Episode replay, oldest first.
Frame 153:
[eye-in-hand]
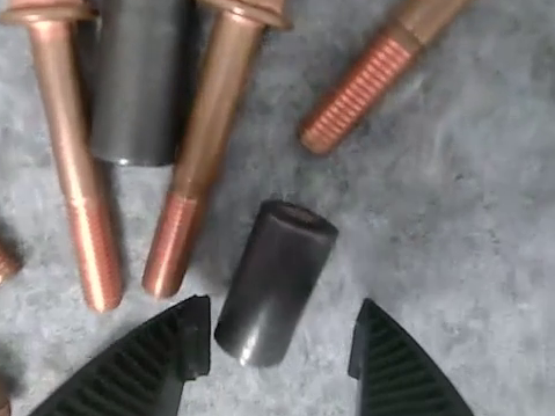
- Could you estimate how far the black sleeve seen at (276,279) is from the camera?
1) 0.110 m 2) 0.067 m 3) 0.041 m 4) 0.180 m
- 1)
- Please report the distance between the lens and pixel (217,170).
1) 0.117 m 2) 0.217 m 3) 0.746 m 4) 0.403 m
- 1)
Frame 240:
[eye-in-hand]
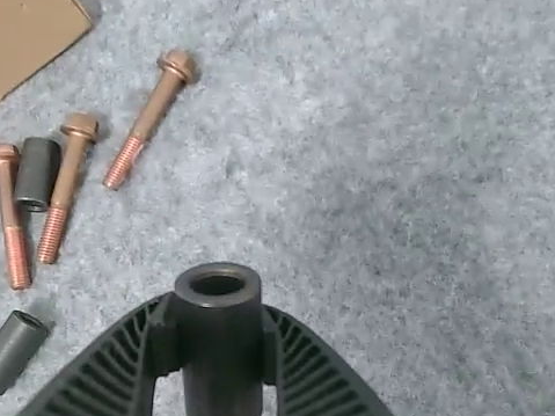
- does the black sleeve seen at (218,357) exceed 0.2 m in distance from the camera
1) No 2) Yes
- 1)
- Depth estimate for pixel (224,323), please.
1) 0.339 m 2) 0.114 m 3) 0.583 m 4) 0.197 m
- 2)
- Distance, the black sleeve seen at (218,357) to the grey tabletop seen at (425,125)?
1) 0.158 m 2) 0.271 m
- 1)
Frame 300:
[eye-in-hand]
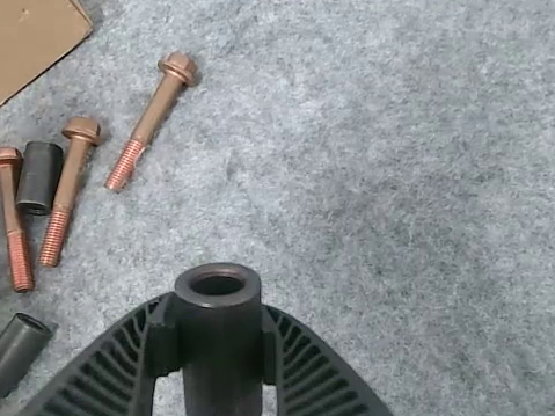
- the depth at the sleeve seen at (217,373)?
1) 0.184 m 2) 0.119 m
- 2)
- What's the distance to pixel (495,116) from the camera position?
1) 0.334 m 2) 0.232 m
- 2)
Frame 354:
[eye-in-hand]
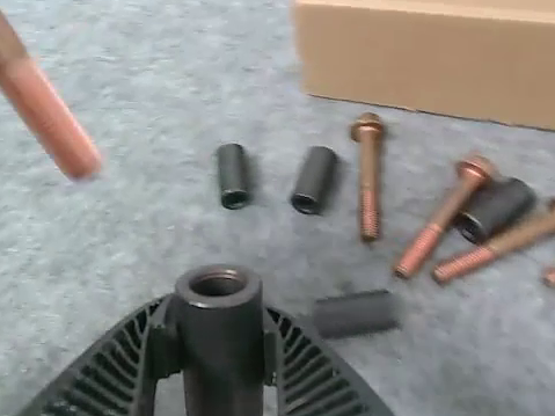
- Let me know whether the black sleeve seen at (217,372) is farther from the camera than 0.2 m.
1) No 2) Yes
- 1)
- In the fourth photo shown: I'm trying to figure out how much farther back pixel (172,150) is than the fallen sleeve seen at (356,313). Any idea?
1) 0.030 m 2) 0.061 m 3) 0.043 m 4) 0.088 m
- 4)
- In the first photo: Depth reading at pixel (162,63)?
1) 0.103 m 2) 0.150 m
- 1)
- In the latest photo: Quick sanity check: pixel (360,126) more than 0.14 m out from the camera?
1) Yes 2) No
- 1)
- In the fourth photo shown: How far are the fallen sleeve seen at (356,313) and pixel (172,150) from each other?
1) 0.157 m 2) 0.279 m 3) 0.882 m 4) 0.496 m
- 1)
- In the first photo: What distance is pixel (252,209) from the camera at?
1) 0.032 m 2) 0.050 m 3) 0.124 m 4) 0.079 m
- 3)
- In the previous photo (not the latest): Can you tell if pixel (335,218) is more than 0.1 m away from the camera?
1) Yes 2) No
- 1)
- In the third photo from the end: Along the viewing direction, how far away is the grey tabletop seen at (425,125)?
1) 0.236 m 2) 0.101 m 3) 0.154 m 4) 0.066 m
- 1)
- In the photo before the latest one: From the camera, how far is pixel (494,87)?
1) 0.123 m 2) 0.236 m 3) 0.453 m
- 2)
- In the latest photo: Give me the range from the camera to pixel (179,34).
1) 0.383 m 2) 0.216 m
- 1)
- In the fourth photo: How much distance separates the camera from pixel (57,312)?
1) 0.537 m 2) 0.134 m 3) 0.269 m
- 3)
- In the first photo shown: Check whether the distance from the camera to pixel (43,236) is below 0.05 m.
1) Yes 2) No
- 2)
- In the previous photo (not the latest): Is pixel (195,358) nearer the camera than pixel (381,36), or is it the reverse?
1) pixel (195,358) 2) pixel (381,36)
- 1)
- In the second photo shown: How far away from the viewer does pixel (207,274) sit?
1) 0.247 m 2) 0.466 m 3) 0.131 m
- 3)
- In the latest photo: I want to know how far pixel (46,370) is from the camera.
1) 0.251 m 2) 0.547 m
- 1)
